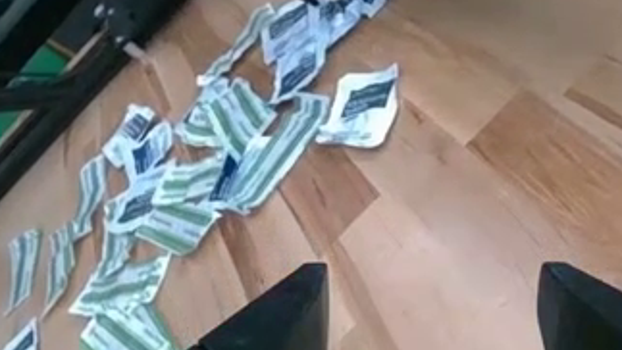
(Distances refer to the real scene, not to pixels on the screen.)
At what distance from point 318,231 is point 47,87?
0.484m

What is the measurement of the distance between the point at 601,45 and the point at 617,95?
0.101ft

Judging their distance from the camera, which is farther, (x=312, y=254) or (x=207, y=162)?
(x=207, y=162)

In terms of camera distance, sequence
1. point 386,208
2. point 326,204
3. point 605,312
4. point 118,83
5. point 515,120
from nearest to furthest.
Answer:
point 605,312
point 515,120
point 386,208
point 326,204
point 118,83

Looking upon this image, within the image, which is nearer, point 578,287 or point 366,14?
point 578,287

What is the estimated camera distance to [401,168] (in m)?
0.303

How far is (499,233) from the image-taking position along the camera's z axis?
0.241 meters

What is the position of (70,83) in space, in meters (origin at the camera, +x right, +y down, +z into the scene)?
(-0.254, -0.098, 0.698)

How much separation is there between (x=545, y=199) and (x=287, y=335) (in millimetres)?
185

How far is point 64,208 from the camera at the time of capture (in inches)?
22.45

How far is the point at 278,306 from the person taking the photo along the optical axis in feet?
0.285

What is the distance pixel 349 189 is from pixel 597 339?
24.3 centimetres

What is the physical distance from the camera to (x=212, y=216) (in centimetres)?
39.3

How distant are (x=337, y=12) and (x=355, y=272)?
20.9cm

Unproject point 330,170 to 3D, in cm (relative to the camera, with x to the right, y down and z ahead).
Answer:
(1.2, -0.3, 34.1)

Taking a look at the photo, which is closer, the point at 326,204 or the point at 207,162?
the point at 326,204

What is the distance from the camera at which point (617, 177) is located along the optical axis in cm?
21.8

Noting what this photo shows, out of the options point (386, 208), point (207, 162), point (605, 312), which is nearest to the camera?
point (605, 312)

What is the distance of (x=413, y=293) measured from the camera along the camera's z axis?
10.03 inches

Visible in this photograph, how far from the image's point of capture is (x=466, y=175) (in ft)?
0.885

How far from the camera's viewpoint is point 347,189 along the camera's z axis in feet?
1.055

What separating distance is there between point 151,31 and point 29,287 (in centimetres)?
29.1

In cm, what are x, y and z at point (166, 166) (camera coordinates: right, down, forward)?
(-10.5, -0.6, 47.8)
